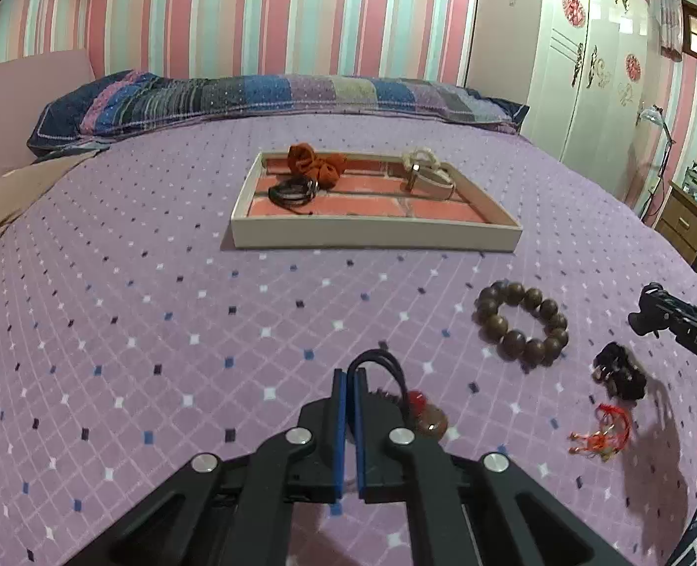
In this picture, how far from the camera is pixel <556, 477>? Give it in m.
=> It's 0.133 metres away.
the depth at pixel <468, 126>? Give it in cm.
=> Roughly 116.8 centimetres from the viewpoint.
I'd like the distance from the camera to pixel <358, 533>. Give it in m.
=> 0.115 metres or so.
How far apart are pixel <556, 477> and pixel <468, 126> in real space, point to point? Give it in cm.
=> About 139.0 centimetres, straight-line.
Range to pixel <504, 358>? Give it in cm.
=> I'd say 21.1 centimetres.
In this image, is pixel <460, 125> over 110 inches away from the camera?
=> no
